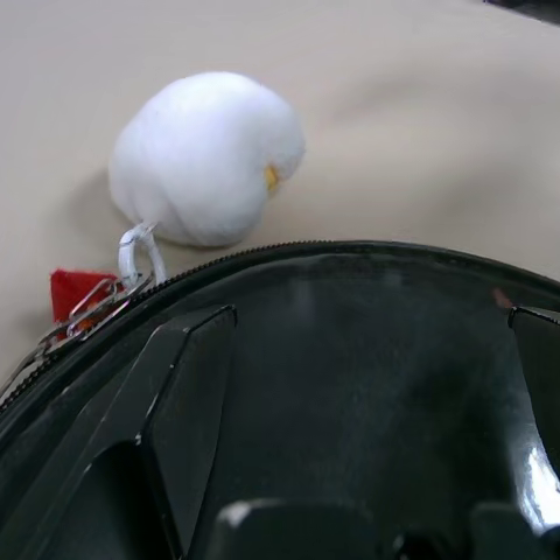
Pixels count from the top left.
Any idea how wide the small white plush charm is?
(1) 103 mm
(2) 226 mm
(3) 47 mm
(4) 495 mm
3

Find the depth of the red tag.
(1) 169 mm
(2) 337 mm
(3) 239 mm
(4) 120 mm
4

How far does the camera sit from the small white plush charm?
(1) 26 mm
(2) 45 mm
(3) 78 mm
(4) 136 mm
4

